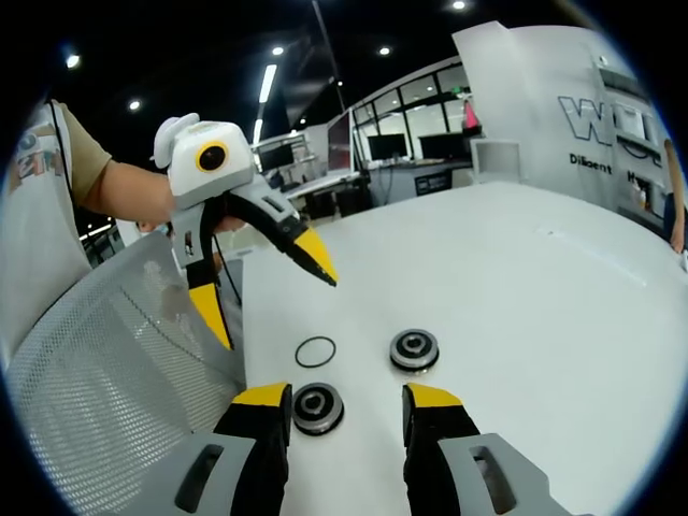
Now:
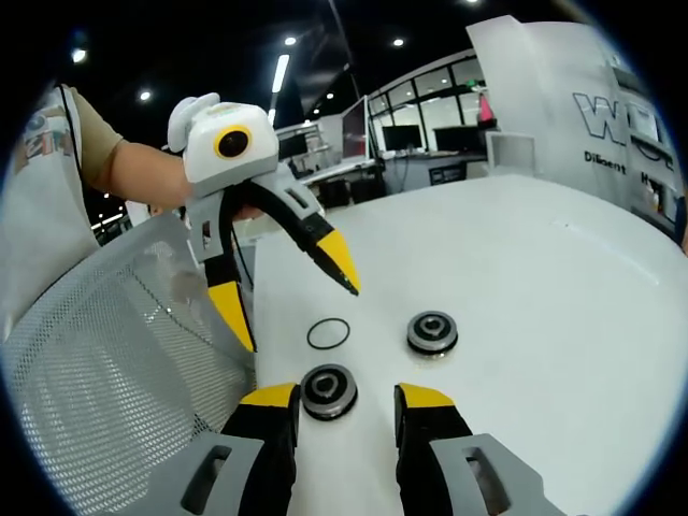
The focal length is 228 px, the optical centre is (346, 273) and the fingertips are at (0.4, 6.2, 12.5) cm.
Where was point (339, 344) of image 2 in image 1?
[325, 362]
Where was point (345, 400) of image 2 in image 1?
[332, 417]
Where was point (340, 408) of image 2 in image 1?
[328, 424]
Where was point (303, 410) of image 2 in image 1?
[293, 423]
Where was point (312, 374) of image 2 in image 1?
[301, 392]
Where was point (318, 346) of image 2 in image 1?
[306, 364]
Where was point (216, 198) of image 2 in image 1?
[198, 209]
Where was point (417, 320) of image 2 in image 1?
[399, 339]
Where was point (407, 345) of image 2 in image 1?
[391, 363]
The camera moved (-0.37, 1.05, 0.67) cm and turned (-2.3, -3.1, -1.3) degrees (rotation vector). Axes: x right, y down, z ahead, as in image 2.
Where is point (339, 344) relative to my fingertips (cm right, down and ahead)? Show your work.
In image 1: (325, 362)
Lens distortion: small
With the camera's turn undone = (325, 362) rotated by (2.3, 3.1, 1.3) degrees = (336, 351)
Shift in y = 351 − 344 = 7 px, too small to triangulate
Depth ≈ 20.6 cm
Right of the camera ≈ -0.7 cm
Down from the camera ≈ 6.6 cm
Offset = (right, down, depth) − fingertips = (-0.7, 6.6, 20.6) − (0.4, 6.2, 12.5) = (-1.1, 0.4, 8.1) cm
Is that point where the fingertips would close? no
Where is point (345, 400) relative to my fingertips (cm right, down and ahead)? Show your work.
In image 1: (332, 417)
Lens distortion: too large to triangulate
Depth ≈ 13.7 cm
Right of the camera ≈ 0.0 cm
Down from the camera ≈ 8.5 cm
Offset = (right, down, depth) − fingertips = (0.0, 8.5, 13.7) − (0.4, 6.2, 12.5) = (-0.4, 2.3, 1.2) cm
Is that point where the fingertips would close? no
